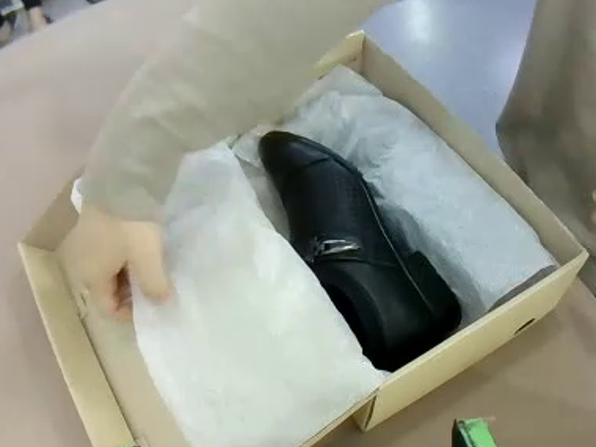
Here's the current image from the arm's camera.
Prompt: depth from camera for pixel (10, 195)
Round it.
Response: Somewhere near 71 centimeters.

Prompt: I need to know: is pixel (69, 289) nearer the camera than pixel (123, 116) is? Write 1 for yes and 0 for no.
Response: 0

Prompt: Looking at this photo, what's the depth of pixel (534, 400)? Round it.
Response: 44 centimeters from the camera.

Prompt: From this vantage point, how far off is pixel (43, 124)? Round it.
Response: 79 centimeters, roughly.

